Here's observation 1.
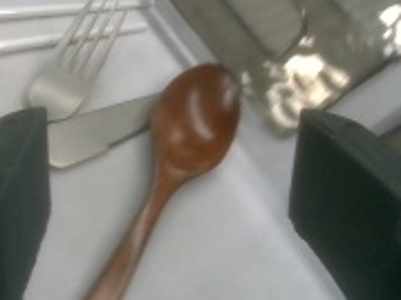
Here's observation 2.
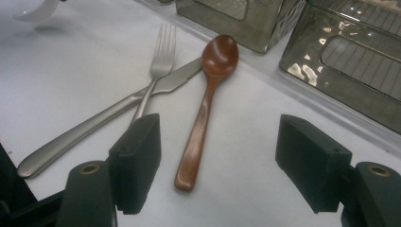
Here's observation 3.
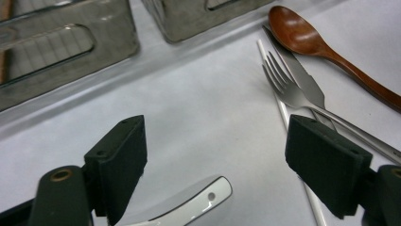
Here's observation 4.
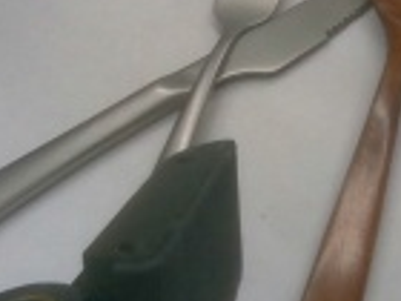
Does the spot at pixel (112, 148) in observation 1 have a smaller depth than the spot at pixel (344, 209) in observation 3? No
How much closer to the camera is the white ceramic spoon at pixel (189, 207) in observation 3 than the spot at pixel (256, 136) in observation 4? 46 mm
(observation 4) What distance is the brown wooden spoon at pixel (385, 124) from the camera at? Roughly 182 mm
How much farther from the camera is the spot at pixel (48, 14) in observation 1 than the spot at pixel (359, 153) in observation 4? 52 mm
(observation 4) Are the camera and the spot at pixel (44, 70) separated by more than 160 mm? Yes
